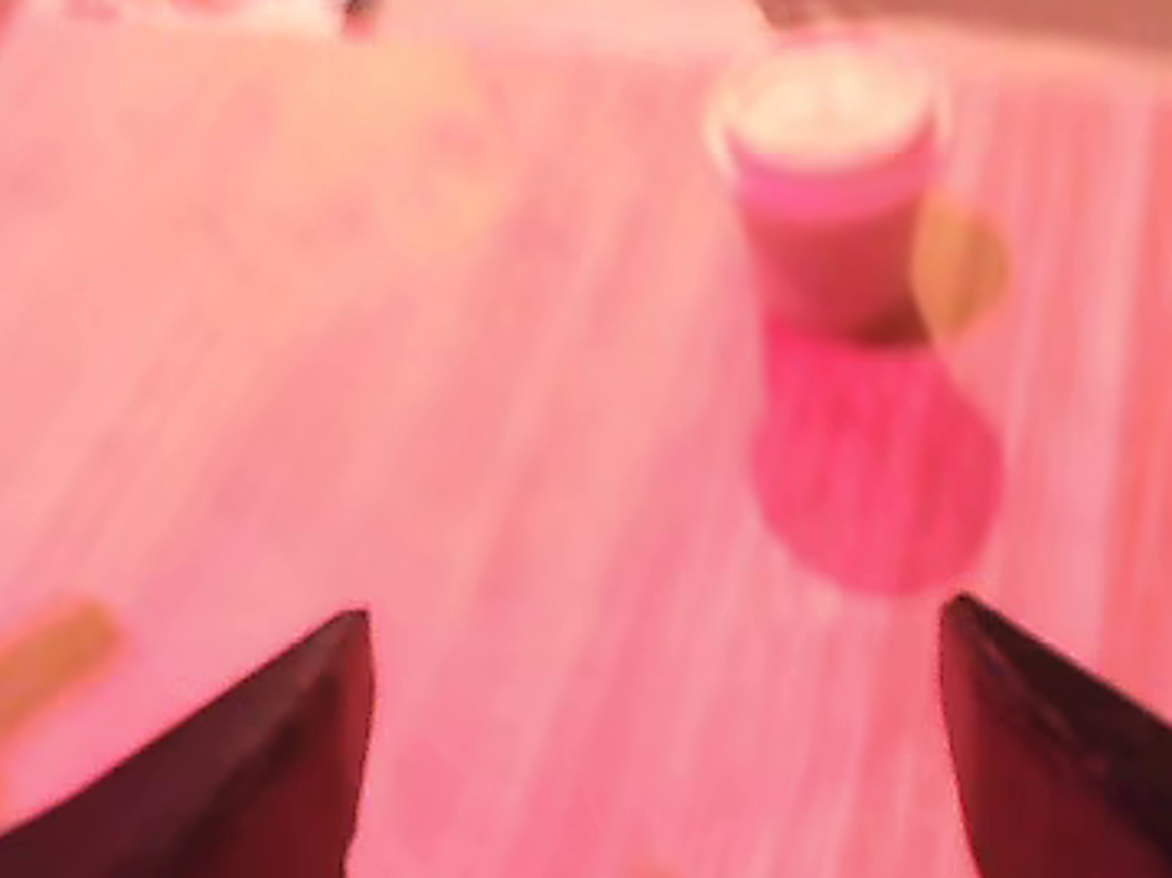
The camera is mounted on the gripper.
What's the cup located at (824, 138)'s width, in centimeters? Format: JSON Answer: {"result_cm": 3.0}
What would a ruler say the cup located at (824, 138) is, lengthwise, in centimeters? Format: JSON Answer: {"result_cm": 4.5}
